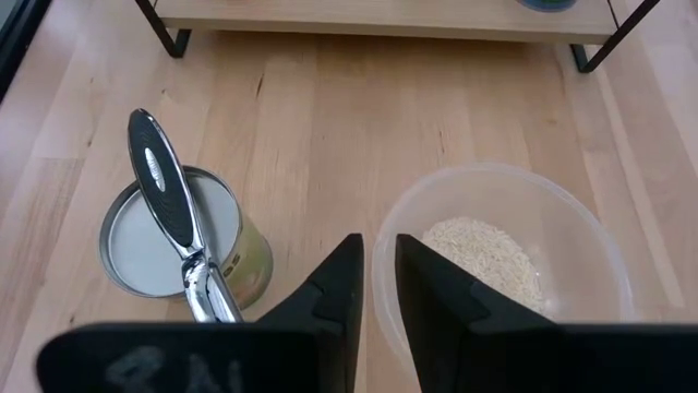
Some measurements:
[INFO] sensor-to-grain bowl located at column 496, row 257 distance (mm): 255
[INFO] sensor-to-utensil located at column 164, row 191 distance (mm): 165
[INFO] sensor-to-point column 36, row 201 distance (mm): 276
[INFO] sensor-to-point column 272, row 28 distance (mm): 304
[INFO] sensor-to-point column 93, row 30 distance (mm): 348
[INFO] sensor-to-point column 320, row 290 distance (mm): 69
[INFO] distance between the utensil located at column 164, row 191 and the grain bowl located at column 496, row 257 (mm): 219
